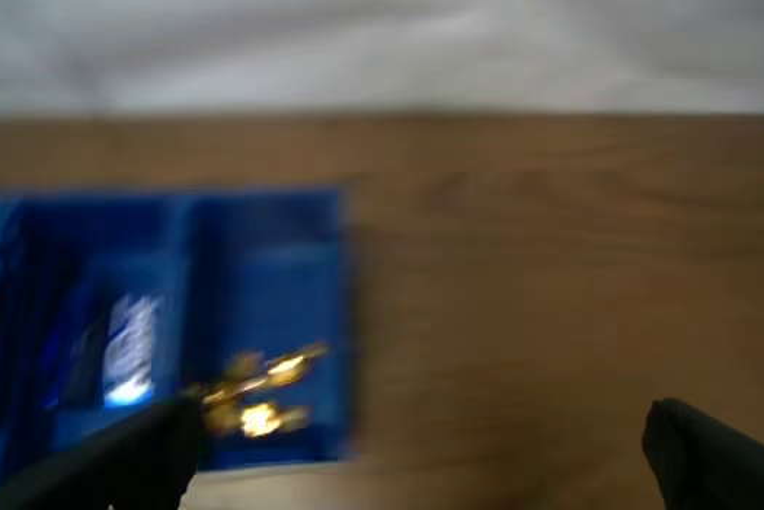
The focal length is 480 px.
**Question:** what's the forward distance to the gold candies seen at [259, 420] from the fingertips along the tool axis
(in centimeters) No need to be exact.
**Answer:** 15

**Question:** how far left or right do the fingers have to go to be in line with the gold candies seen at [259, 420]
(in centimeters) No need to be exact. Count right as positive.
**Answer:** -11

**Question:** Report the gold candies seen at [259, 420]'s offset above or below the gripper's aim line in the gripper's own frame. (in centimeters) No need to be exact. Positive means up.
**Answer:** -17

